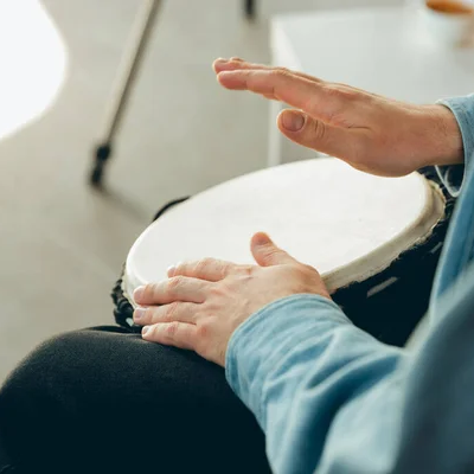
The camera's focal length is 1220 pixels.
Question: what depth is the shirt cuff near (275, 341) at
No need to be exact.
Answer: 98 cm

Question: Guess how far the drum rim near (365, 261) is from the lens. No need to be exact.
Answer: 116 cm

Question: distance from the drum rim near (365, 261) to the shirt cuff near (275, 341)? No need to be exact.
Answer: 21 cm

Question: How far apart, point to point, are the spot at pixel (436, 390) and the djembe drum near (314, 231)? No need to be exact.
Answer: 45 cm

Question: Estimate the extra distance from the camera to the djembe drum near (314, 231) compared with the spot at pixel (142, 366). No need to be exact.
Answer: 17 cm

